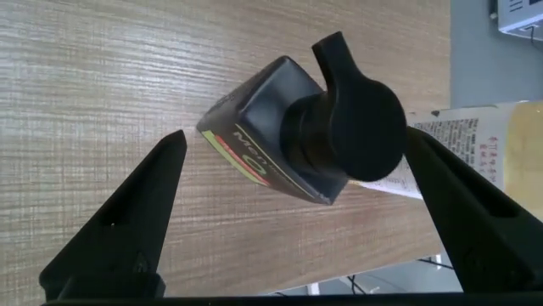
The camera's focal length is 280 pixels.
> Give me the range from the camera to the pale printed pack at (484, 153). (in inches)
~5.7 in
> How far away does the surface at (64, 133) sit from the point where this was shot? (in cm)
~16.4 cm
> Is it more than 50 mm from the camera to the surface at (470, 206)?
Yes
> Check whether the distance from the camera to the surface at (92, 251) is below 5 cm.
No
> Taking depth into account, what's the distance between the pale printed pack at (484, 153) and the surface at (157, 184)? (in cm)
~15.8 cm
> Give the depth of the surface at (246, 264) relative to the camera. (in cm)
~21.4 cm
